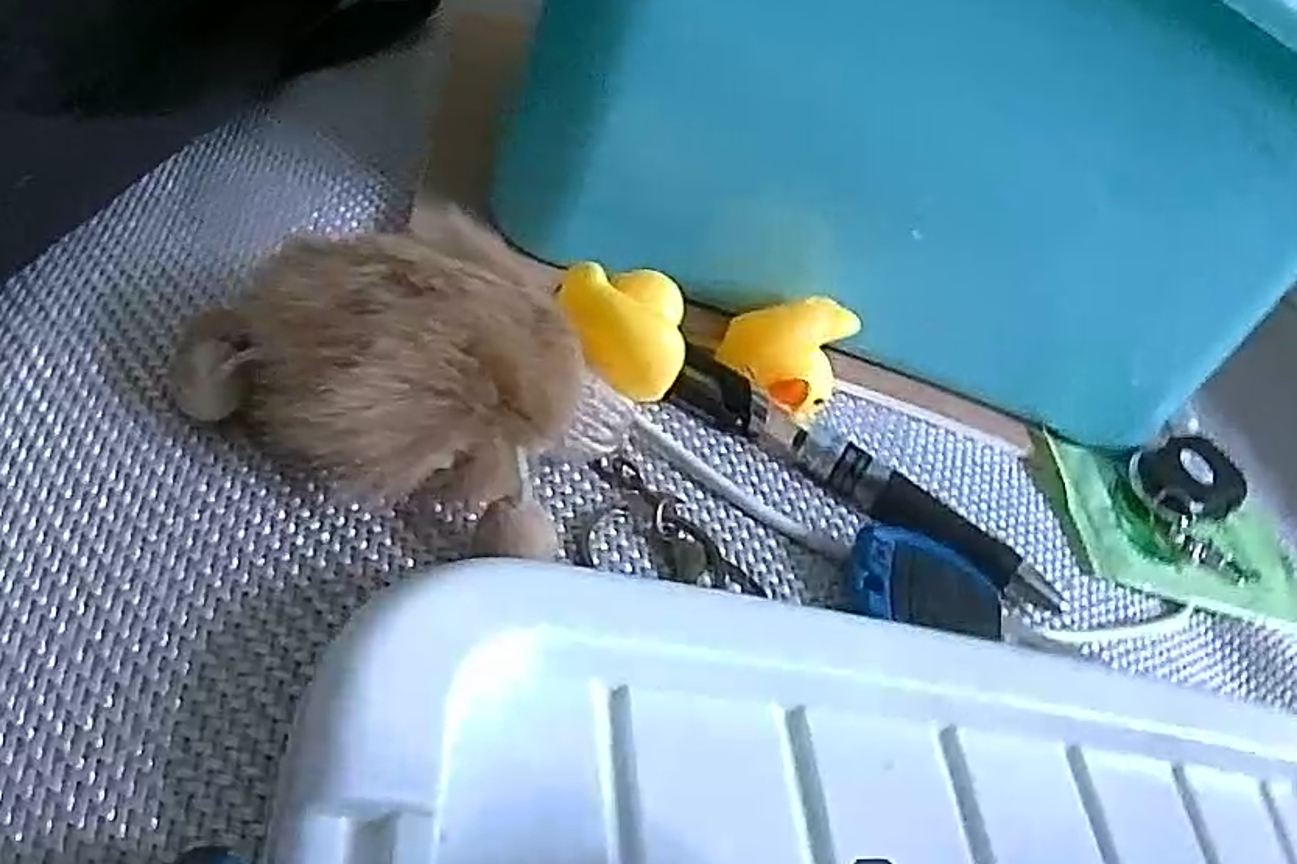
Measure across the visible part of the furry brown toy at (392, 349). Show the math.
Physical span ~ 7.9 cm
Opposite edges: (246, 272), (595, 458)
Span in pixels = sqrt((595 - 246)**2 + (458 - 272)**2) = 395 px
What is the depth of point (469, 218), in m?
0.298
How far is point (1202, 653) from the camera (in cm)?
28.2
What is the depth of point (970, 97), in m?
0.244
